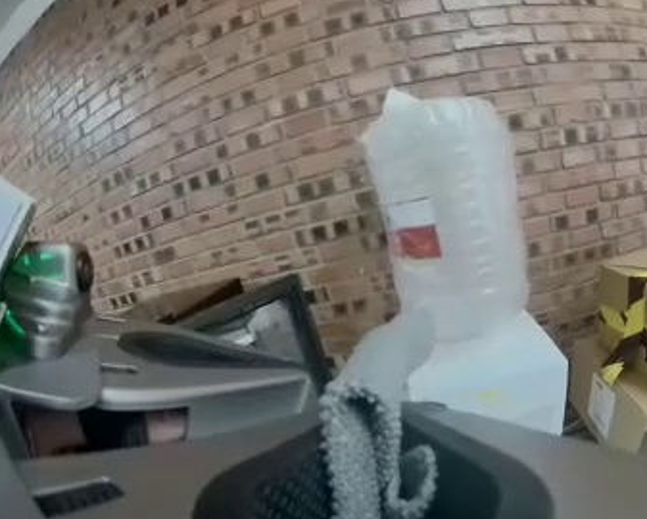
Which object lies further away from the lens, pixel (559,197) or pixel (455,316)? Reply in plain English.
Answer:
Pixel (559,197), it's more distant.
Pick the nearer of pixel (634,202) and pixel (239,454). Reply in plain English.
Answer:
Going with pixel (239,454).
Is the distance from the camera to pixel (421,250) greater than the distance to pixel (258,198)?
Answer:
No
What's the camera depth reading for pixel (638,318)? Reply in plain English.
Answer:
Pixel (638,318) sits about 0.367 meters away.
